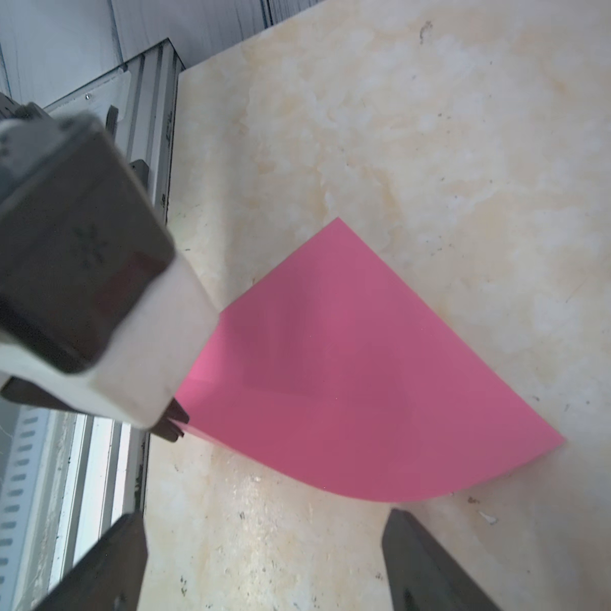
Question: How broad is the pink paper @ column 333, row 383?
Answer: 17.6 cm

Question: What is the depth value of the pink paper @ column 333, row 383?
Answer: 22.0 cm

